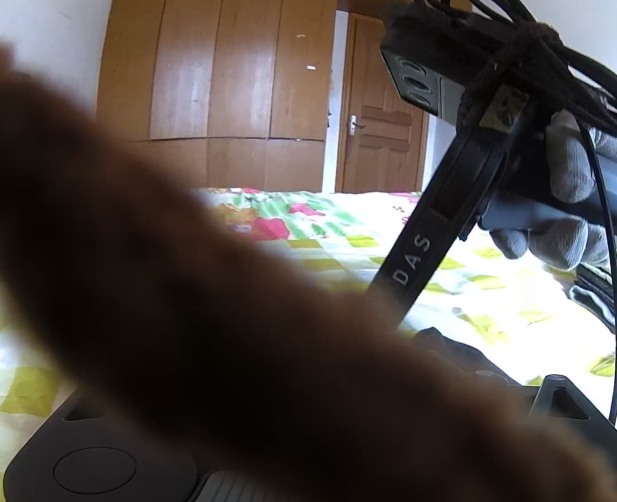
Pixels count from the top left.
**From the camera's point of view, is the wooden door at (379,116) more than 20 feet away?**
No.

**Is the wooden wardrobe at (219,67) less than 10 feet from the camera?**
Yes.

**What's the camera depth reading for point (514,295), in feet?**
Point (514,295) sits about 1.3 feet away.

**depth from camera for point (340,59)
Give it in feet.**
That's 8.7 feet.

